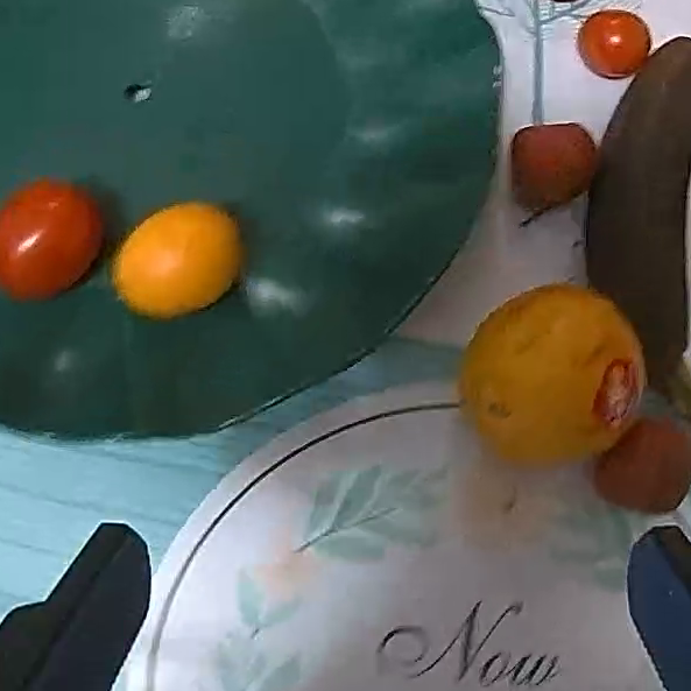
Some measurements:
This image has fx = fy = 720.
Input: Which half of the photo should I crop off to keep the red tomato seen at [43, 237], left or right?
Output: Right
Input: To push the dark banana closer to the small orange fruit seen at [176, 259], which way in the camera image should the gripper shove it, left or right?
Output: Left
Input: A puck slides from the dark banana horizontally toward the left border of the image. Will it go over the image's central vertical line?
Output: Yes
